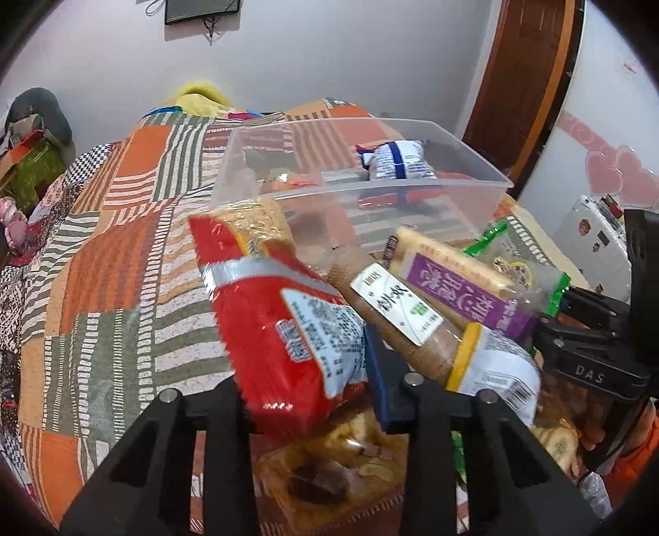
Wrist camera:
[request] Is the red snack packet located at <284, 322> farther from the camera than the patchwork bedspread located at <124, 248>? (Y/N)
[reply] N.
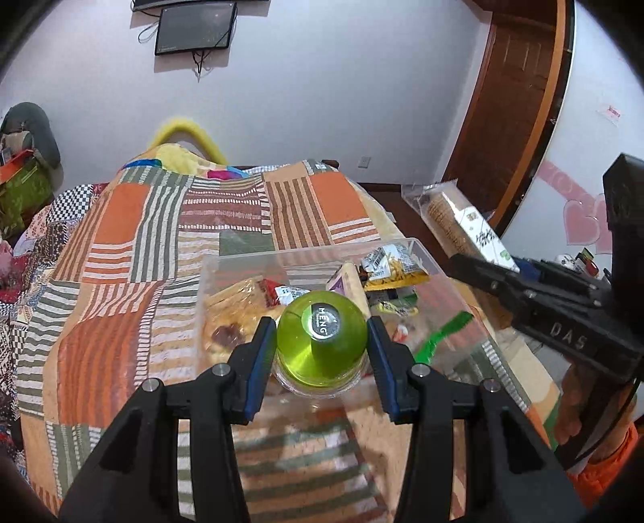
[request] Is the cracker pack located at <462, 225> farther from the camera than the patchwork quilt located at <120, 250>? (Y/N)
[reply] N.
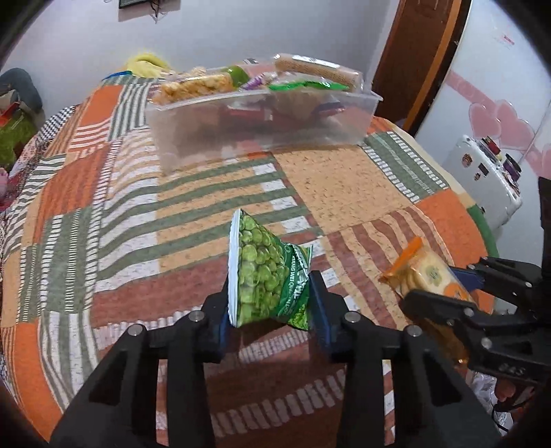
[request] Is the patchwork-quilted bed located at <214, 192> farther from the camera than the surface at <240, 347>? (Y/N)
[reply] Y.
